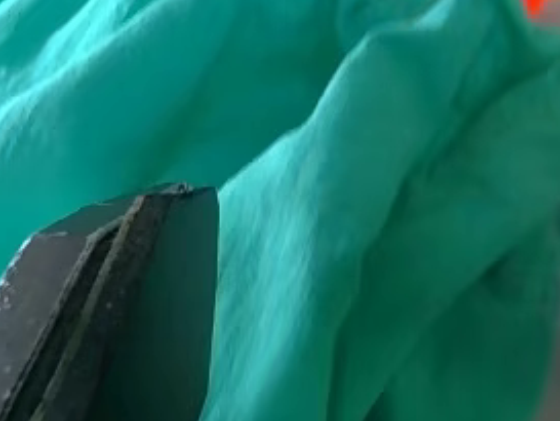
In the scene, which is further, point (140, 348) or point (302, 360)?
point (302, 360)

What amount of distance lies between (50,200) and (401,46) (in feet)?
0.19

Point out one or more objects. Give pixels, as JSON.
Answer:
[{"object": "shorts", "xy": [138, 183]}]

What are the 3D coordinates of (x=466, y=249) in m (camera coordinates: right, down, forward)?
(0.025, 0.005, 0.109)

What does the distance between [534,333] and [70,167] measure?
0.240 ft

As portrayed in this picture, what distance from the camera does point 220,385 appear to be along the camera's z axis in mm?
101

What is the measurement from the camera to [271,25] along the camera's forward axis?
13.8 centimetres

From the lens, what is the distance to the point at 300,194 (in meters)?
0.11

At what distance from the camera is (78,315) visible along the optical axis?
69 mm

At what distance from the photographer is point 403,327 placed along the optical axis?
105mm

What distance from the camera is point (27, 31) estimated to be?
156 millimetres

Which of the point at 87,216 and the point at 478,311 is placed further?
the point at 478,311

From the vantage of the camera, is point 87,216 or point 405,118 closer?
point 87,216

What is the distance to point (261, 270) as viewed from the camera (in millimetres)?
106

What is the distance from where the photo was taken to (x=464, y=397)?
0.356 feet

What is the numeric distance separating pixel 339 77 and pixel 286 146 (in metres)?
0.01

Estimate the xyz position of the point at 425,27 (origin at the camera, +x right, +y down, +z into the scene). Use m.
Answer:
(0.021, -0.027, 0.117)
